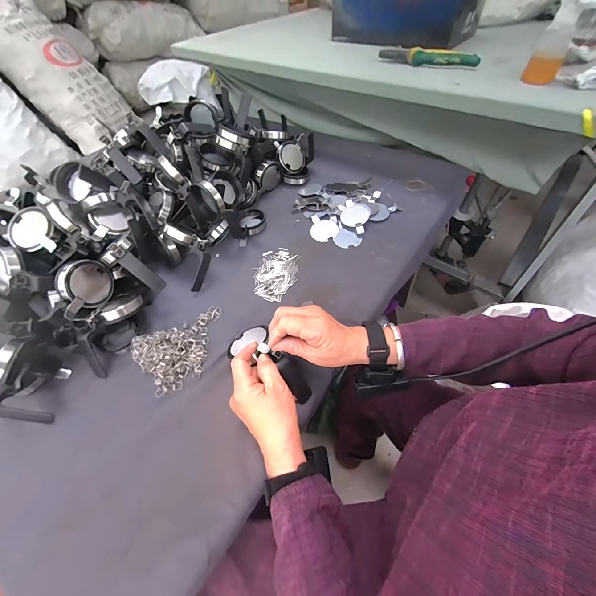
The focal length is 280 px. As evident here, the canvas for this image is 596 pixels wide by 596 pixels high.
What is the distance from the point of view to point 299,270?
0.514 m

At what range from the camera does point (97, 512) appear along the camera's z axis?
309 millimetres

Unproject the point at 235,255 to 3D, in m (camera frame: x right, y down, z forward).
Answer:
(-0.122, -0.082, 0.555)

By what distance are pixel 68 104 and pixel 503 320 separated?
7.530ft

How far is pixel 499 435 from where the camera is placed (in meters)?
0.245

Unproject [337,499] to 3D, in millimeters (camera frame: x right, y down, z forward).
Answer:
(40, 203, 286)

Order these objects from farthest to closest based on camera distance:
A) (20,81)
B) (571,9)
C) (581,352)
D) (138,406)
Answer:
1. (20,81)
2. (571,9)
3. (138,406)
4. (581,352)

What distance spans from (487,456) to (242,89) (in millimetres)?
1122

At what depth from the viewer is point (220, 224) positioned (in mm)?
540

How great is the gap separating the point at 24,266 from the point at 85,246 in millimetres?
79

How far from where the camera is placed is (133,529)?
0.988ft

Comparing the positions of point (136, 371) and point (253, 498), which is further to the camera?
point (136, 371)

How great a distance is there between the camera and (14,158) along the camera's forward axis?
1.513 m

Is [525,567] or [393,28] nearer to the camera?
[525,567]

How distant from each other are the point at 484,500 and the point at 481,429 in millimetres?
58

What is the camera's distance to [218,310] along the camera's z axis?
47.0 centimetres

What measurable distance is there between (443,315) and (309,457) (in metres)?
0.843

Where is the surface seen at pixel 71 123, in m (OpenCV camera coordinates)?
(-1.329, -1.022, 1.662)

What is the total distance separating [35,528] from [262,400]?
0.276 meters

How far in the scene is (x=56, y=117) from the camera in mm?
1635

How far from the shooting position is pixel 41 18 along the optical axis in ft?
4.887

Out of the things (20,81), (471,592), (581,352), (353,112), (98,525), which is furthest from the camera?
(20,81)

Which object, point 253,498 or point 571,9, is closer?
point 253,498
